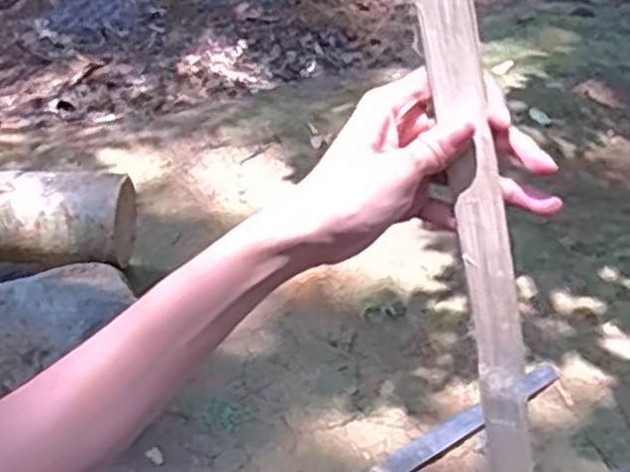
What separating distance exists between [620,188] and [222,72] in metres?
1.202

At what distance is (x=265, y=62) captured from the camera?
257.1 cm

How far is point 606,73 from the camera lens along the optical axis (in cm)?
248.7

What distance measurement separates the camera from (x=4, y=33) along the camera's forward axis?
2681mm

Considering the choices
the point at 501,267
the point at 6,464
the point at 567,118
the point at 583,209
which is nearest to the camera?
the point at 6,464

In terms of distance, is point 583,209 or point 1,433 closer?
point 1,433

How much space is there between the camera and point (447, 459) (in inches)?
45.23

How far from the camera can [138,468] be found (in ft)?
3.578

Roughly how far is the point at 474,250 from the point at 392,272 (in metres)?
1.070

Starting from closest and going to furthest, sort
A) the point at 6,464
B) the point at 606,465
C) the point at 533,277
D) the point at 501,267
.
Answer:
the point at 6,464 → the point at 501,267 → the point at 606,465 → the point at 533,277

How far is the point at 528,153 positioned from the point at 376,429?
83.1 cm

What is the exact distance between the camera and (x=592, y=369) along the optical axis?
1323 mm

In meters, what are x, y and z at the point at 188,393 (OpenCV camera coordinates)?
(-0.201, 0.250, 1.214)

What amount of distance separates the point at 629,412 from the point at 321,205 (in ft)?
3.304

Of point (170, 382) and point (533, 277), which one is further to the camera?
point (533, 277)

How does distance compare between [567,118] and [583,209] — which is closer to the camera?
[583,209]

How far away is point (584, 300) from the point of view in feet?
4.872

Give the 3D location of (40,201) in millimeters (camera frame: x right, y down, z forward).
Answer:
(-461, -59, 1266)

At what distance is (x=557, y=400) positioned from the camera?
4.156 feet

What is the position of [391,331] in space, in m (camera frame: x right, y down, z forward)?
(0.129, 0.170, 1.398)

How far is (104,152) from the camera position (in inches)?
76.03

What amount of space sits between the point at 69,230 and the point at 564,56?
1768mm

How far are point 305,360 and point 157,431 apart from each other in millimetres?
283
